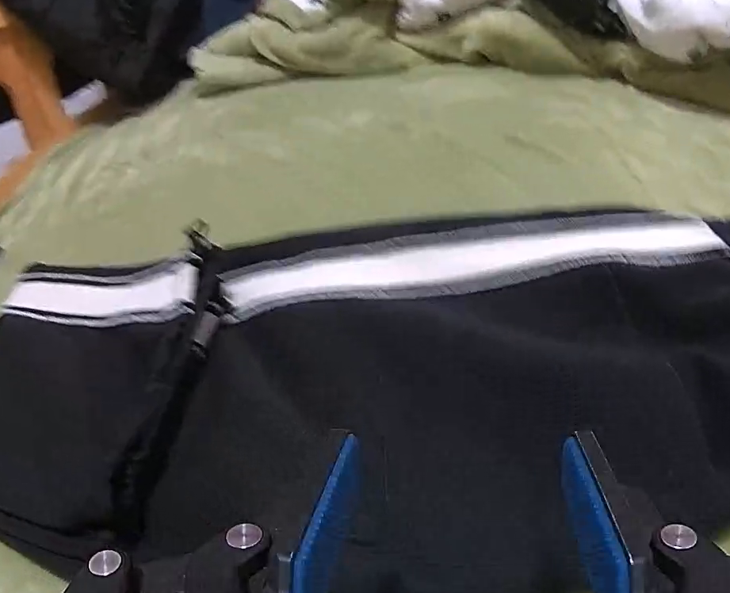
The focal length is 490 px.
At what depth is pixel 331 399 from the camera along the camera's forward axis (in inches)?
9.81

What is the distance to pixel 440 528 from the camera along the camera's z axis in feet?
0.62

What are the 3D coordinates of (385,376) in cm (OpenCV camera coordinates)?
(1.0, 4.1, 24.8)

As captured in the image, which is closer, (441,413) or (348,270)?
(441,413)

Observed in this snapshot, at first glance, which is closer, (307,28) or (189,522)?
(189,522)

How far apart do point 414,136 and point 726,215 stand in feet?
1.09

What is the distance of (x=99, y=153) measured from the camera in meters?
0.75

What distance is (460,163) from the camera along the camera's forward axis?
0.46 metres

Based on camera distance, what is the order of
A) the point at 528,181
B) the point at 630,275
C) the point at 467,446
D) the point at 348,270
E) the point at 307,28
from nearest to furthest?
the point at 467,446 → the point at 630,275 → the point at 348,270 → the point at 528,181 → the point at 307,28

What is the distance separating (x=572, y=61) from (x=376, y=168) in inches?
15.26

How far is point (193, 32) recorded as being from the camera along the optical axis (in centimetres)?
92.4

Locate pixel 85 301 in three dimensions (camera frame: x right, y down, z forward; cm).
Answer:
(-23.1, 0.1, 35.3)

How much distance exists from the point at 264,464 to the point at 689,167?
0.46 meters

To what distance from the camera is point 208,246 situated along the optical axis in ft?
1.14

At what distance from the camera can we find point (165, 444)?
0.846 ft

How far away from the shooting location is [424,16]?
671 mm

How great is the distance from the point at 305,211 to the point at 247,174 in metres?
0.14

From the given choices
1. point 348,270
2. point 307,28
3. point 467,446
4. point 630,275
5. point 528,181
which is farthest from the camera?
point 307,28

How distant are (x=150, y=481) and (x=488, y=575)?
0.18 meters

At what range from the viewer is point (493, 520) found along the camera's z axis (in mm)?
190

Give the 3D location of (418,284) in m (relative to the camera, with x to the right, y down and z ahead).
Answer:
(0.033, -0.008, 0.303)

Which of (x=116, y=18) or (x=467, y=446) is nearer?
(x=467, y=446)

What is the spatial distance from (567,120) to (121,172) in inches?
24.01
